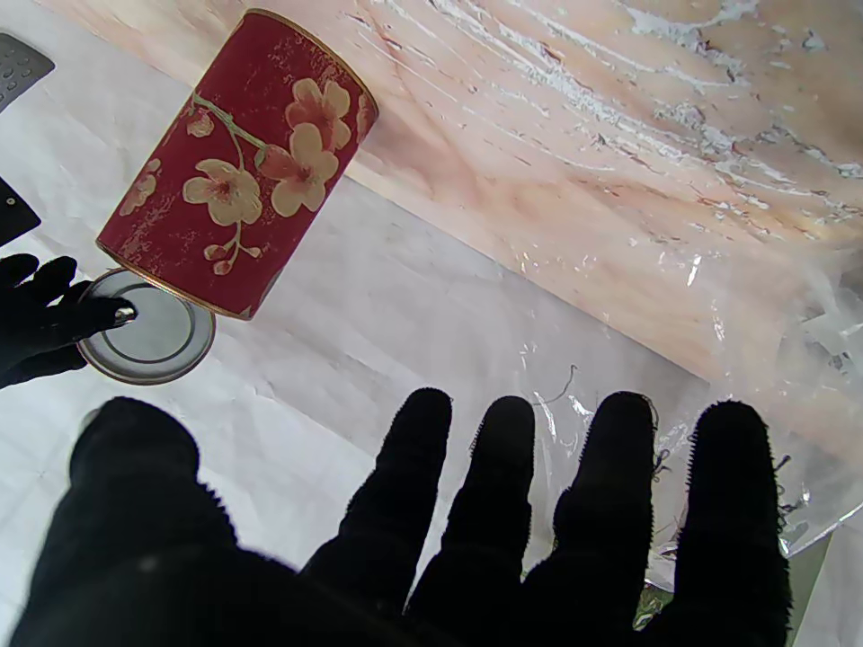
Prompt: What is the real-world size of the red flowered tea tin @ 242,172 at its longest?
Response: 16.9 cm

